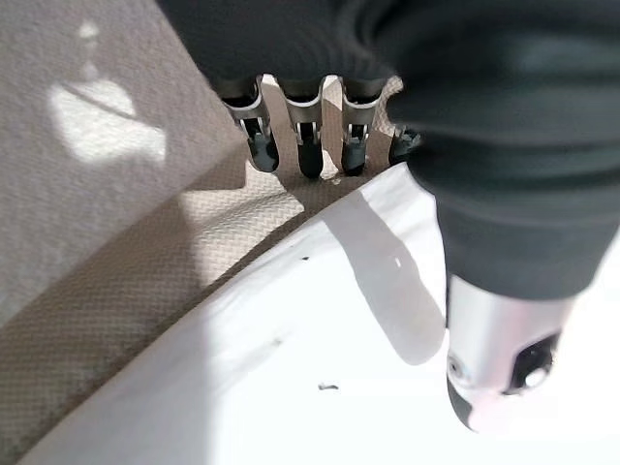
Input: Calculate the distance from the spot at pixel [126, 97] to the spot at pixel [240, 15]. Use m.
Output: Roughly 0.17 meters in a straight line.
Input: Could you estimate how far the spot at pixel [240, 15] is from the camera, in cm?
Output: It's roughly 7 centimeters from the lens.
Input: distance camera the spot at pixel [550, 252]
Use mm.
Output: The depth is 61 millimeters.
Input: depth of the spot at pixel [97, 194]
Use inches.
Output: Roughly 7 inches from the viewpoint.
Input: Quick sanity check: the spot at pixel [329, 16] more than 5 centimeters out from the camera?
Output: yes
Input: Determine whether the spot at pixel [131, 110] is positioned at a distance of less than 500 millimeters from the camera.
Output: yes
